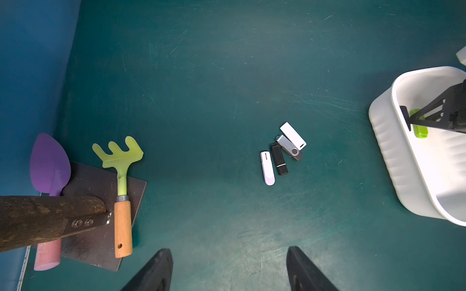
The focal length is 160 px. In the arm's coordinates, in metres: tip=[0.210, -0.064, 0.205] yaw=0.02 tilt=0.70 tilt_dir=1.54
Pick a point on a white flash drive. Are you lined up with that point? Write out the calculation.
White flash drive: pixel (267, 169)
Going straight down, the gripper lands at: (226, 209)
Gap right in the image ≈ 0.074 m
Gap up in the image ≈ 0.065 m
Image right, in the arm's axes = (cos(yaw), sin(yaw)) = (cos(0.02), sin(0.02)) = (1.000, 0.020)
Image up, in the arm's axes = (-sin(yaw), cos(yaw)) = (-0.020, 1.000)
Move = gap right · image right + gap up · image up = 0.074 · (1.000, 0.020) + 0.065 · (-0.020, 1.000) = (0.073, 0.066) m
New position = tip + move = (0.210, -0.064) + (0.073, 0.066) = (0.283, 0.002) m
Distance to move = √(0.073² + 0.066²) = 0.098 m
Lined up (within 0.02 m)? 0.098 ≥ 0.02, so no
